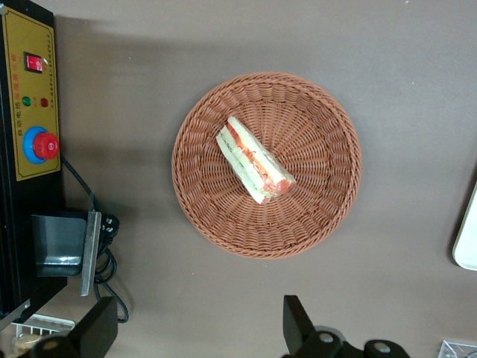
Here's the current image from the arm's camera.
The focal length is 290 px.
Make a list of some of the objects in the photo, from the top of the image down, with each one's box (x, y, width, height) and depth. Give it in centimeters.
black machine: [0, 0, 128, 331], 47.1 cm
brown wicker basket: [172, 72, 189, 187], 47.5 cm
wrapped sandwich: [216, 116, 80, 88], 39.0 cm
white plastic basket: [13, 314, 62, 25], 58.3 cm

